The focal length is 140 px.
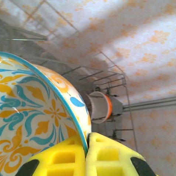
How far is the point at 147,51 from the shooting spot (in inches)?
18.99

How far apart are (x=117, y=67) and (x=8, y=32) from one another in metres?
0.40

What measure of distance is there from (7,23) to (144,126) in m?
0.78

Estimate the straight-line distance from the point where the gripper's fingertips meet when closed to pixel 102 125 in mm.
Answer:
609

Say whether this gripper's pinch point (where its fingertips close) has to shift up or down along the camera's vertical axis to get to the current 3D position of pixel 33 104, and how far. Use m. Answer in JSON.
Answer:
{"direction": "up", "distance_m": 0.018}

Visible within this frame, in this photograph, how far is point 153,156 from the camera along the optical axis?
27.41 inches

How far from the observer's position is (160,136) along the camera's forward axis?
0.71m

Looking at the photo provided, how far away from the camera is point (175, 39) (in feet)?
1.39

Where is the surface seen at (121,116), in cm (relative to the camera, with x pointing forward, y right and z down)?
(83.5, 19.6, 16.7)

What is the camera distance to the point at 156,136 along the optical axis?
72.7 centimetres

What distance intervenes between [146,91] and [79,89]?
344 mm

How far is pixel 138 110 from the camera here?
84.9 cm

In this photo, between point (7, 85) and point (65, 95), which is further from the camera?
point (7, 85)

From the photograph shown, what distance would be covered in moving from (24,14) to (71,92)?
42.8 cm

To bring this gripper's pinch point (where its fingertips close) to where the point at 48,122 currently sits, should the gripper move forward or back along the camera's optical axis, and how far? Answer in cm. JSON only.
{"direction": "forward", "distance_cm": 5.4}

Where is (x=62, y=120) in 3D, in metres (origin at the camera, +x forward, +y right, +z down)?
(0.139, -0.025, 0.032)

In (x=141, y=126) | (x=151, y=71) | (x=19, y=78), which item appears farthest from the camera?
(x=141, y=126)

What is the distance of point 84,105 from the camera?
3.89 inches

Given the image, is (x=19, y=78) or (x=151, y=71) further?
(x=151, y=71)

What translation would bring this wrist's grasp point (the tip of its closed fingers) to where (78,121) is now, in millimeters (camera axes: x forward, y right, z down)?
(-13, -6, -16)

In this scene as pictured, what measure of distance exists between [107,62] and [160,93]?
0.34m

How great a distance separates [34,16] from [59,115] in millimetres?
388

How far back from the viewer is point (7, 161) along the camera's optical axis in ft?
0.45

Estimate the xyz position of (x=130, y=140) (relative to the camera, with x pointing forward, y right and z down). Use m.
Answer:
(0.806, 0.239, 0.295)

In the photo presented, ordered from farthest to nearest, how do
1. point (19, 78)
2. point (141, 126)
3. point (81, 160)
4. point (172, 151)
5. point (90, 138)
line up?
point (141, 126) > point (172, 151) > point (19, 78) > point (90, 138) > point (81, 160)

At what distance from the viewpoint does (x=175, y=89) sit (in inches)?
26.20

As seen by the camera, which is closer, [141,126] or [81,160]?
[81,160]
